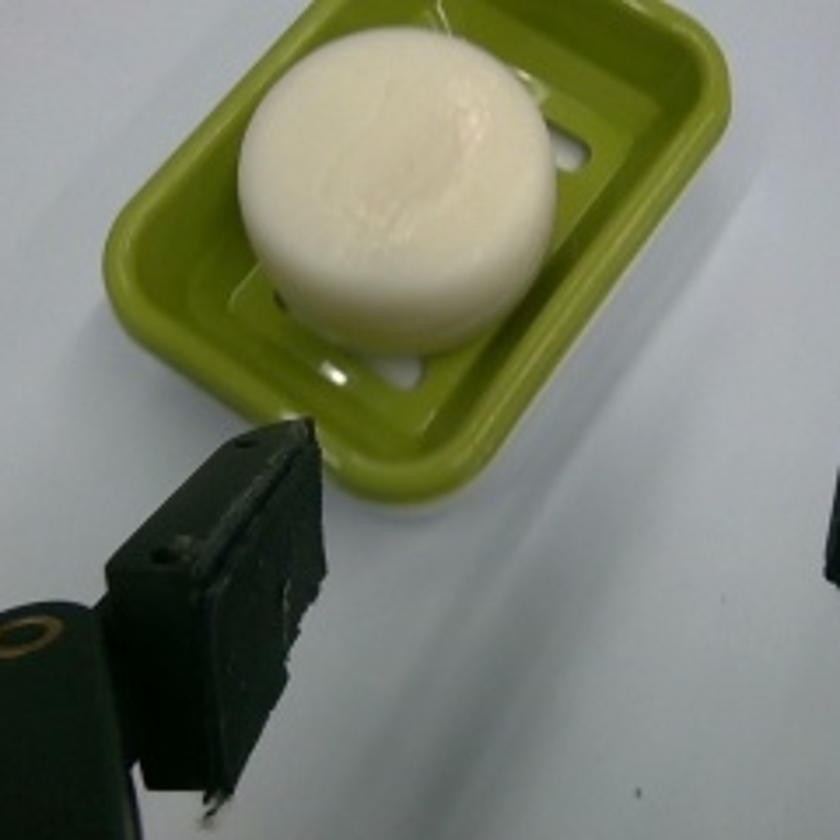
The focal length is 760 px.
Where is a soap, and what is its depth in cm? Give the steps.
Pixel: (404, 180)
Edges: (239, 192), (554, 192)
Span in the image = 554 - 239 = 315 px
True span ≈ 6.2 cm
Distance = focal length · true span / span in the image = 760 · 6.2 / 315 = 15.0 cm
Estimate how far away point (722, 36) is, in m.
0.216
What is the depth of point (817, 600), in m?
0.175
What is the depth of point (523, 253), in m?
0.152
